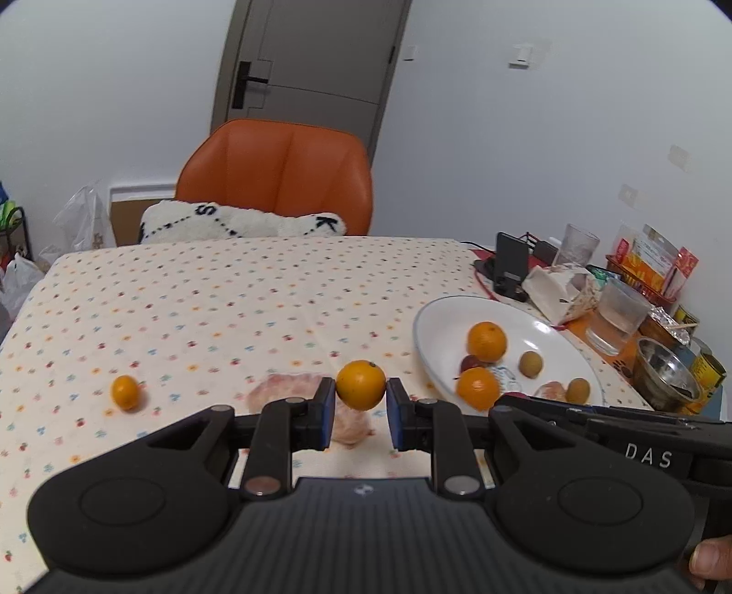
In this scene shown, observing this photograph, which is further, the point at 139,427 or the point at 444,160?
the point at 444,160

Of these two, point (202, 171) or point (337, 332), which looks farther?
point (202, 171)

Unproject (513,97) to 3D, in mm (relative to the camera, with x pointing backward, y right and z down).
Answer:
(-969, 541, -749)

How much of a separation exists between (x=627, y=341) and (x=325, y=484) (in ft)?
1.82

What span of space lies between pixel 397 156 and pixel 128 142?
133.7 centimetres

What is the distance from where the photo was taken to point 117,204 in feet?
4.00

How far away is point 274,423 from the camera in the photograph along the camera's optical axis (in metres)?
0.09

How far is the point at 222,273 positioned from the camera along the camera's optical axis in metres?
0.39

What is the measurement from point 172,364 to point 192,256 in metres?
0.21

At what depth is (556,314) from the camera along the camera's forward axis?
17.77 inches

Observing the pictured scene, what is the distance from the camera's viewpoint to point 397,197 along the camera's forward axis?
5.403ft

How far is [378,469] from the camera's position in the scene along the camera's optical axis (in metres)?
0.21

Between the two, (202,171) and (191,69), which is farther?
(191,69)

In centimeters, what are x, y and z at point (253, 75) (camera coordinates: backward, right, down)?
(-126.2, -51.0, -107.6)

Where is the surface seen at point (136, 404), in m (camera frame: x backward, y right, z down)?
(-0.200, -0.164, 0.072)

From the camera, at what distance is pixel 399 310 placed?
15.73 inches

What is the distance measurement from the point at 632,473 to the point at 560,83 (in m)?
1.22

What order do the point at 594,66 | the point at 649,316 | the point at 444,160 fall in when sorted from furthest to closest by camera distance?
the point at 444,160
the point at 594,66
the point at 649,316

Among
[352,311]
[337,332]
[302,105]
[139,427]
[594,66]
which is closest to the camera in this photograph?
[139,427]

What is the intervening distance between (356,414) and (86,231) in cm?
148.4

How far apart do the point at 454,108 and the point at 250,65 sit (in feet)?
3.11

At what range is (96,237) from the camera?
1111 mm

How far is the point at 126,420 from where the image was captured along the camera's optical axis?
0.19 metres
